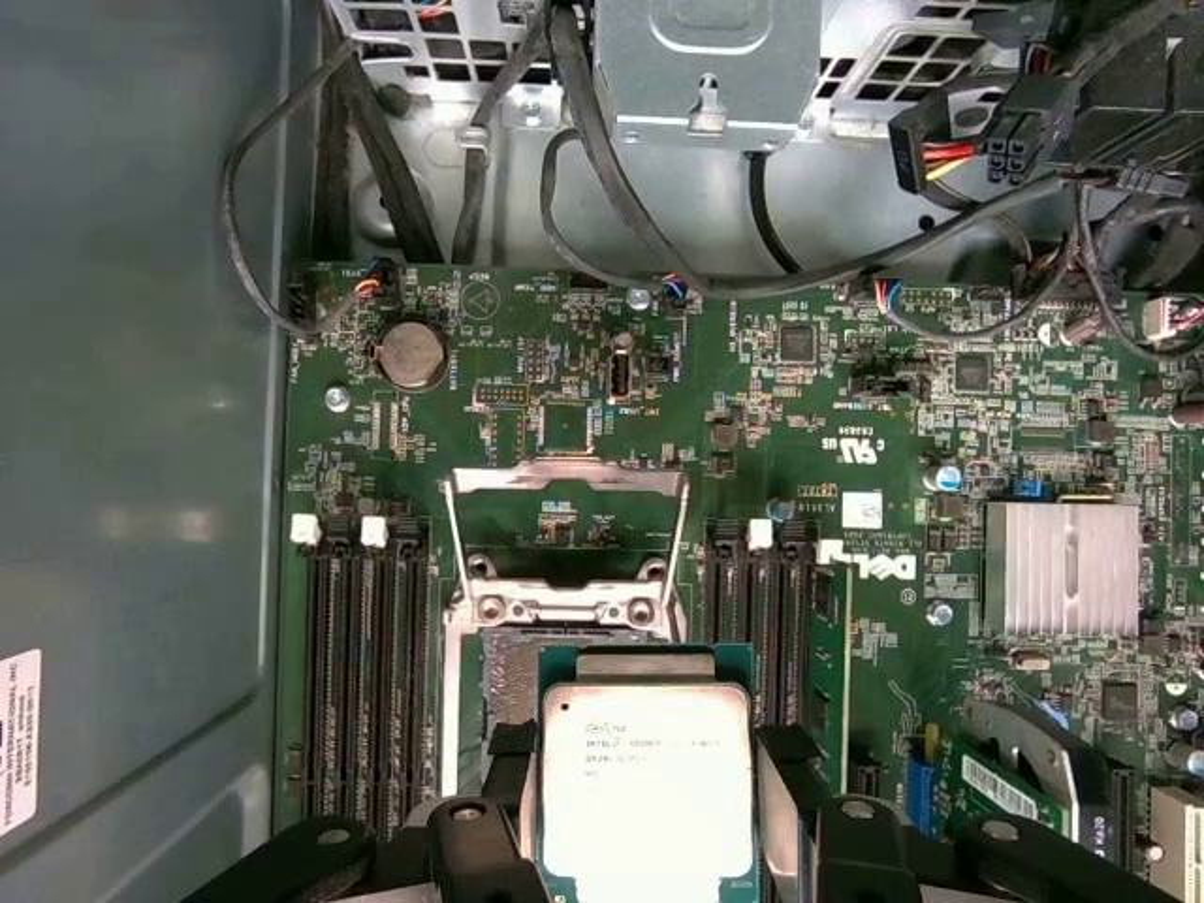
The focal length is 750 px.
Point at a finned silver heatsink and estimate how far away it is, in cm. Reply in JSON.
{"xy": [1063, 565], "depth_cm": 22.9}
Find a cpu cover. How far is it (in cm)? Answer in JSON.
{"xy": [565, 493], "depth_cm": 23.7}
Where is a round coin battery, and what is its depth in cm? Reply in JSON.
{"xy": [412, 352], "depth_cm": 23.2}
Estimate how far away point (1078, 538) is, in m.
0.232
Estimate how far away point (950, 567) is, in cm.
24.1
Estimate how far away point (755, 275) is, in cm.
23.7
